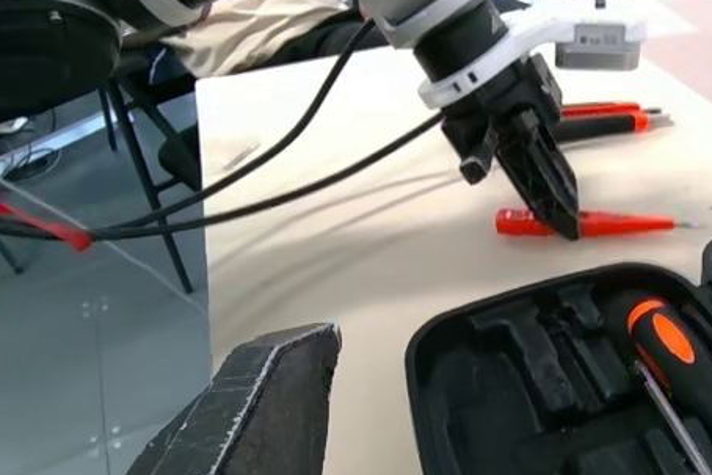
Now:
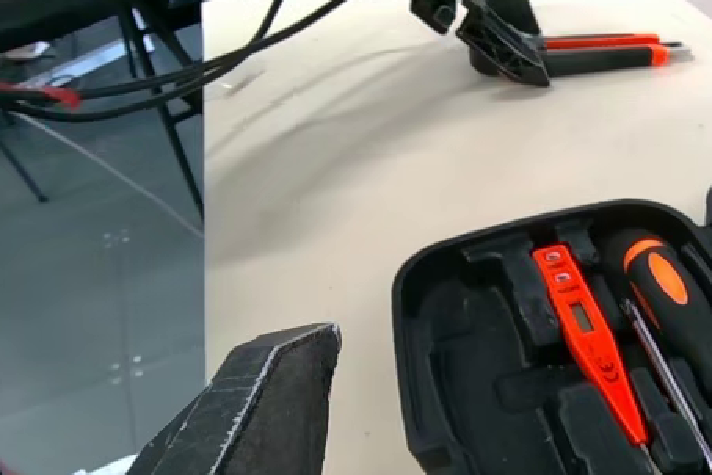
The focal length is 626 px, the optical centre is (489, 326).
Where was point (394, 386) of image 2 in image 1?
[409, 456]
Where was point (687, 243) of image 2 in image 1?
[687, 303]
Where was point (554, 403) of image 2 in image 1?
[574, 469]
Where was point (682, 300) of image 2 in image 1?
[689, 358]
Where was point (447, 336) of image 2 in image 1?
[460, 403]
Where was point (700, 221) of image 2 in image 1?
[697, 281]
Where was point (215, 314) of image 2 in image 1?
hidden
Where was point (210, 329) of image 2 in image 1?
hidden
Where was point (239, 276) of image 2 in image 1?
hidden
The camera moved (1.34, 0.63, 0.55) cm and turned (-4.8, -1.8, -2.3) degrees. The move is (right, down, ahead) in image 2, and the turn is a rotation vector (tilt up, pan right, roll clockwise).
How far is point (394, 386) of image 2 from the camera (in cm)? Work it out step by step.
Same point in image 1: (409, 456)
Lens distortion: small
Corrected for the turn = (409, 456) rotated by (4.8, 1.8, 2.3) degrees = (426, 399)
Parallax in x = 426 - 394 = 32 px
Pixels from centre = 426 - 489 = -63 px
Depth = (focal length * move right - pixels from centre * move ahead) / parallax = (626 * 1.34 - (-63) * 0.55) / 32 = (838.84 - (-34.65)) / 32 = 873.49 / 32 = 27.3 cm
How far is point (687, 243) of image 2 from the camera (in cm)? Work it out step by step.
Same point in image 1: (687, 303)
Lens distortion: small
Corrected for the turn = (687, 303) rotated by (4.8, 1.8, 2.3) degrees = (712, 258)
Parallax in x = 712 - 687 = 25 px
Pixels from centre = 712 - 489 = 223 px
Depth = (focal length * move right - pixels from centre * move ahead) / parallax = (626 * 1.34 - 223 * 0.55) / 25 = (838.84 - 122.65) / 25 = 716.19 / 25 = 28.6 cm
